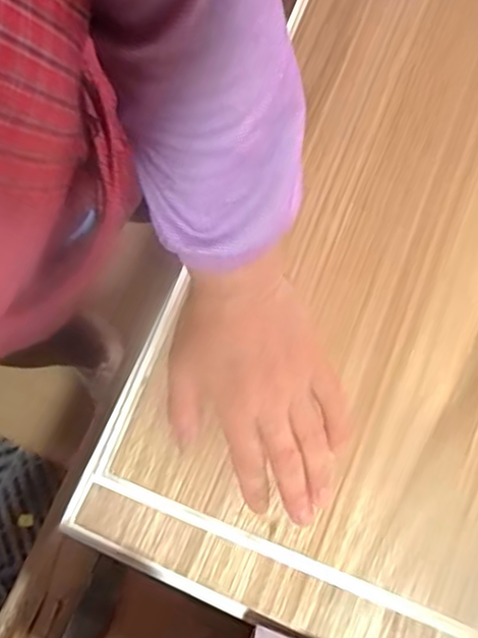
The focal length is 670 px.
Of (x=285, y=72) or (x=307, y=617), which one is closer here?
(x=285, y=72)

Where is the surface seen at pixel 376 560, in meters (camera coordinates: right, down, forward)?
(0.087, 0.151, 0.419)

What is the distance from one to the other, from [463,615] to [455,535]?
0.047m

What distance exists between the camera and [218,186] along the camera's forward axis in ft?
1.050

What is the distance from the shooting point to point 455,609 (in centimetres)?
41.0

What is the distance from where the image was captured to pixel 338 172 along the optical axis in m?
0.459

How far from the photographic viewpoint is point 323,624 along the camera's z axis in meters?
0.431

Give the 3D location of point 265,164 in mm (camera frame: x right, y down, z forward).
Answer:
(13, -75, 320)

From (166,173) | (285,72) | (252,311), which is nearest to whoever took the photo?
(285,72)

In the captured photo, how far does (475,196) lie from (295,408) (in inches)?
7.50

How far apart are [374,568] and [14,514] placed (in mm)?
1000

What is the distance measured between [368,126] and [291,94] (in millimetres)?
178

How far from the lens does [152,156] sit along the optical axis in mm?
320

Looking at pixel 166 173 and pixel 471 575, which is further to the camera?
pixel 471 575

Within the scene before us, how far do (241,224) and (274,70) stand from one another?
3.41 inches

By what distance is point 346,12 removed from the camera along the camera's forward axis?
469 millimetres

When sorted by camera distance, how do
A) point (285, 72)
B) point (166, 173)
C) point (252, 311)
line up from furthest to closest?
1. point (252, 311)
2. point (166, 173)
3. point (285, 72)

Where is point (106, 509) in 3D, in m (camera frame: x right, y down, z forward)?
(-0.087, 0.126, 0.457)

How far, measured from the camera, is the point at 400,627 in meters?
0.428

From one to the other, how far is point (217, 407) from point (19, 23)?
0.854 feet

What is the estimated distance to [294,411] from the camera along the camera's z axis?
15.98 inches

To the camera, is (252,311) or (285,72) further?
(252,311)

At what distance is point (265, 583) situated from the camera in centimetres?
43.8
